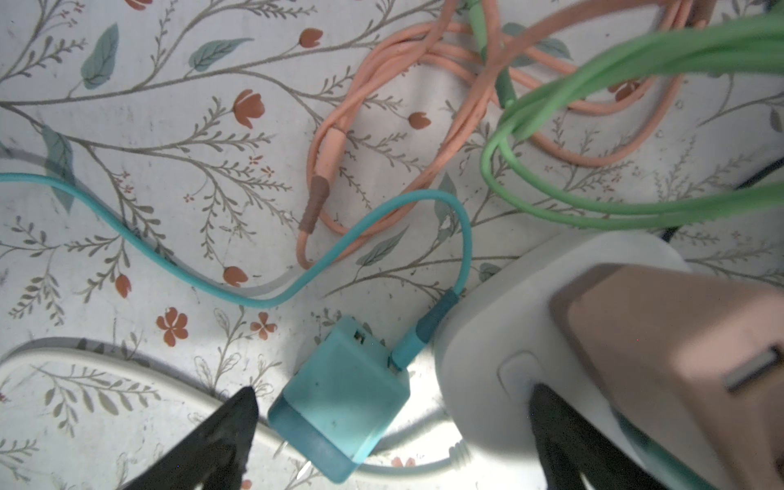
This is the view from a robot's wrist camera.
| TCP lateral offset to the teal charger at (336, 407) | 2.1 centimetres to the left |
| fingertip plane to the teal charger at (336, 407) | 0.7 centimetres |
